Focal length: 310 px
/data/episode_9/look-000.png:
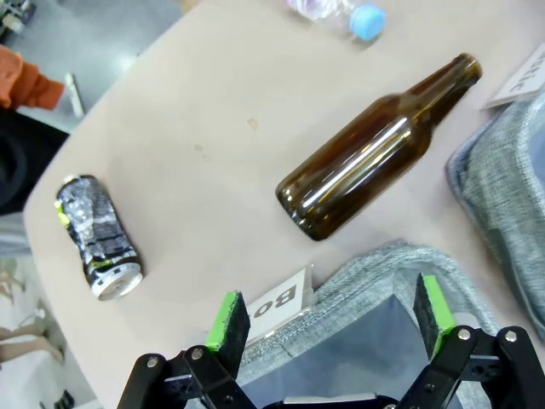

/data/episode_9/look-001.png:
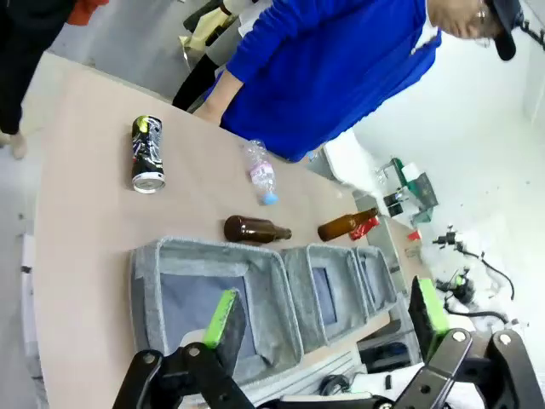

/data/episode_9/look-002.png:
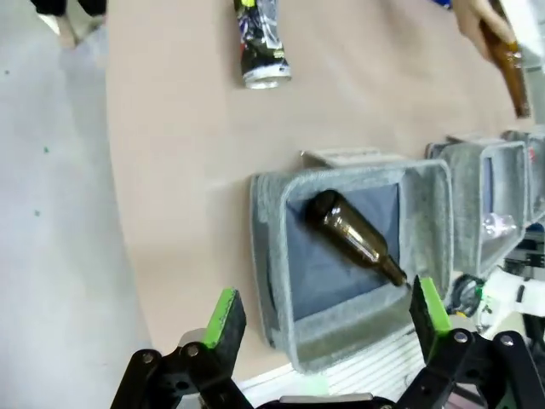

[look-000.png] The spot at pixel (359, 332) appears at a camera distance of 227 millimeters.
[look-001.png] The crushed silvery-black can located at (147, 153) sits 477 millimeters from the camera.
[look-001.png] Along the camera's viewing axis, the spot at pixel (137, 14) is 2007 millimeters out.
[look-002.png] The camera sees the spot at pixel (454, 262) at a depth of 461 millimeters.
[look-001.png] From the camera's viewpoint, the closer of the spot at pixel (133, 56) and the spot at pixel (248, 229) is the spot at pixel (248, 229).
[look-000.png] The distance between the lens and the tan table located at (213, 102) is 292 millimeters.
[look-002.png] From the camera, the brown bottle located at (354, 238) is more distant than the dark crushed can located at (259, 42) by 62 millimeters.
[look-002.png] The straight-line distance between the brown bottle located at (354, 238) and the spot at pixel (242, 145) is 175 millimeters.
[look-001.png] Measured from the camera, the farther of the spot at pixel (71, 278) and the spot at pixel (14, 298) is the spot at pixel (14, 298).
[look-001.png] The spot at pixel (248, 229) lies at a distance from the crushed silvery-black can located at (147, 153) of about 243 millimeters.
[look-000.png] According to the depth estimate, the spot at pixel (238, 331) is 121 millimeters from the camera.
